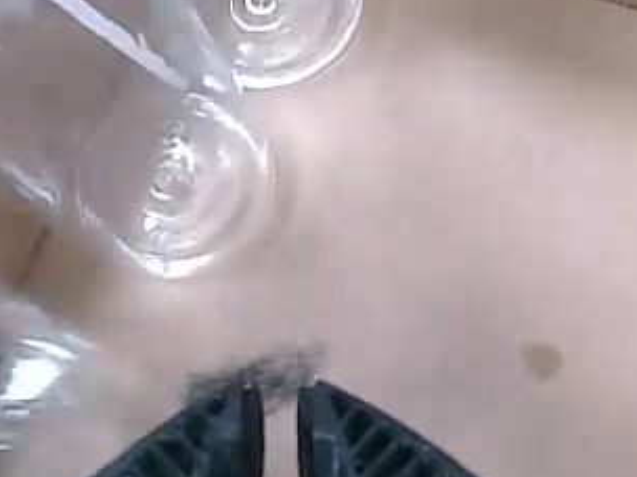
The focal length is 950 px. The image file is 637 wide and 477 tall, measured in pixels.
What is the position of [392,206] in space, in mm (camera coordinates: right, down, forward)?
(14, -6, 176)

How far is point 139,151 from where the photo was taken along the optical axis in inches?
7.40

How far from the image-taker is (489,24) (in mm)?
183

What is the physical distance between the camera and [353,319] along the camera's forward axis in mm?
172

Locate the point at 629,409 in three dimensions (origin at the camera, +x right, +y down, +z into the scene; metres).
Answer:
(0.052, 0.029, 0.157)

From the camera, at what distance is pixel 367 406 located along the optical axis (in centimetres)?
12.2

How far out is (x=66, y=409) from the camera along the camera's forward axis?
17.7cm

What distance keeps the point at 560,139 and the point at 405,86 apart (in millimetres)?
31

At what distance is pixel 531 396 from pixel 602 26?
0.07 meters

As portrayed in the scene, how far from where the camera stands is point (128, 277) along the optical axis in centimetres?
18.4

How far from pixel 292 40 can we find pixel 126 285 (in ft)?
0.19

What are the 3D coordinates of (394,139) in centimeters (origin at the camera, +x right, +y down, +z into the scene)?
(1.4, -1.9, 18.0)

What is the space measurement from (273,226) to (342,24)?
0.04 meters

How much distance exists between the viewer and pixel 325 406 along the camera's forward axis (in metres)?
0.12

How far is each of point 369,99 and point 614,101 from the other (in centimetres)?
4.5

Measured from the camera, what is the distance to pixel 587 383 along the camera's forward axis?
160 mm

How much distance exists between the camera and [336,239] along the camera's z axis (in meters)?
0.18

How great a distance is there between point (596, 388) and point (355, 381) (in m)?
0.04
